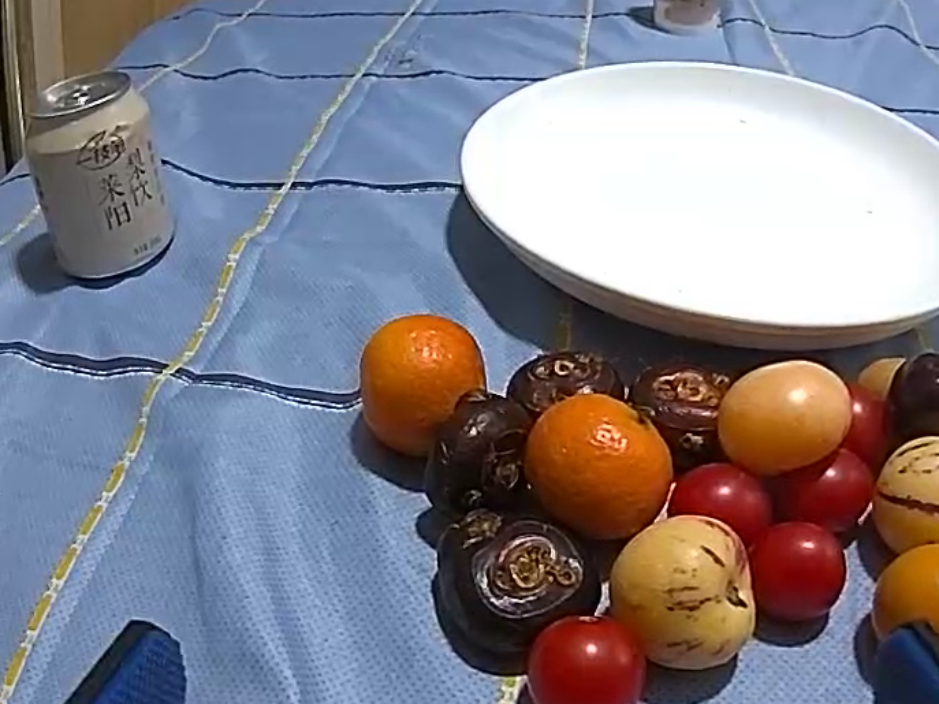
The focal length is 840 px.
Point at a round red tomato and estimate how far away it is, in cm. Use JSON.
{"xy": [588, 665], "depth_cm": 20.0}
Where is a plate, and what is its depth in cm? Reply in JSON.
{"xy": [710, 201], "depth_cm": 40.7}
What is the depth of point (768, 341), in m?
0.300
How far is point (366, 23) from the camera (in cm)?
65.6
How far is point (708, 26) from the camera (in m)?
0.633
